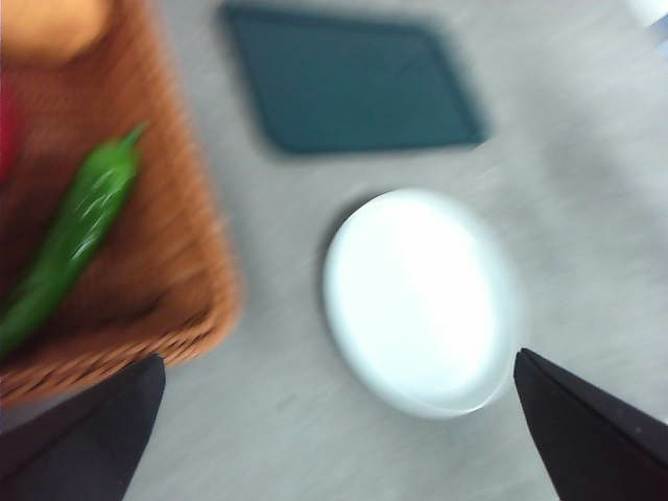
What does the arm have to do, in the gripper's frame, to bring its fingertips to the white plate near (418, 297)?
right: 6.4cm, then down: 10.8cm, then forward: 25.9cm
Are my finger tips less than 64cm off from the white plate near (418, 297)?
yes
